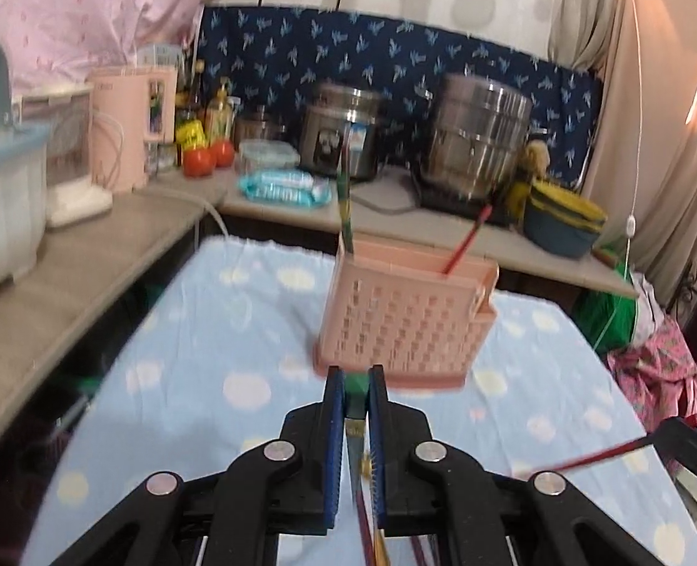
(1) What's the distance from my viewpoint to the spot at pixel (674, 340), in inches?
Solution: 35.0 inches
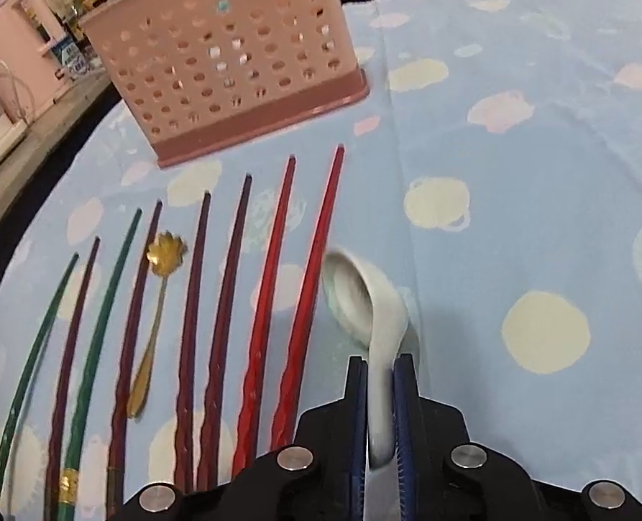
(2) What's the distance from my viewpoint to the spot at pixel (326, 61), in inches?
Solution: 11.7 inches
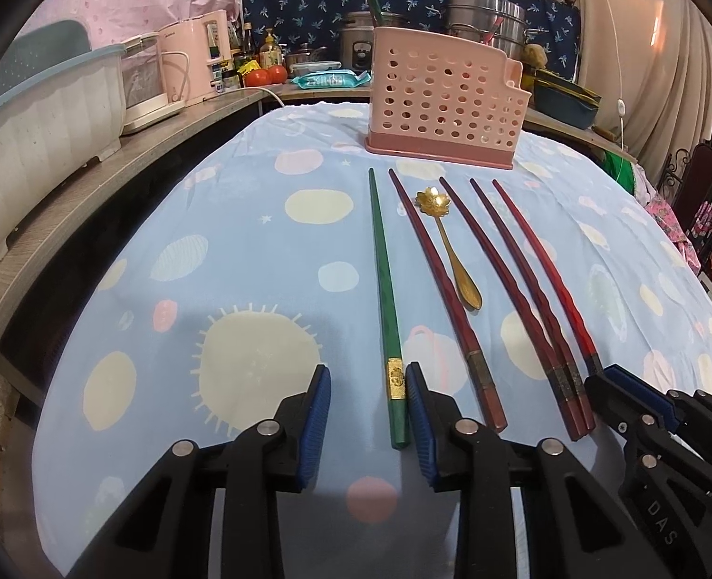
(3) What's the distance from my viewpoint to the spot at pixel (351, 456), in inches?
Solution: 4.0 inches
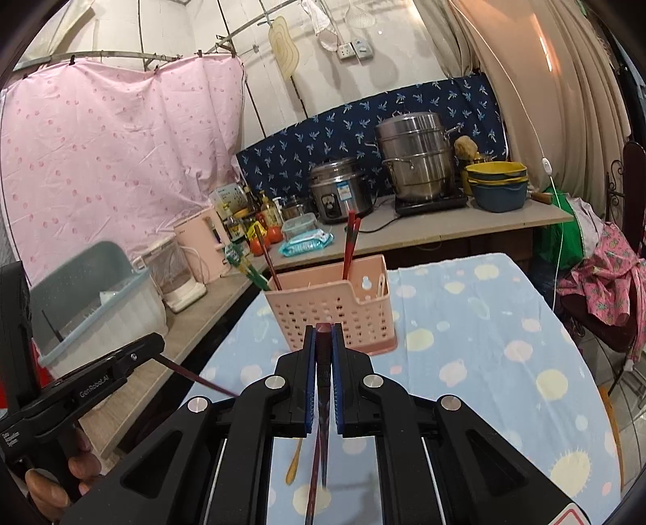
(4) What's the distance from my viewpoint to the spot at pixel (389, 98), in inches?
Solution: 37.5 inches
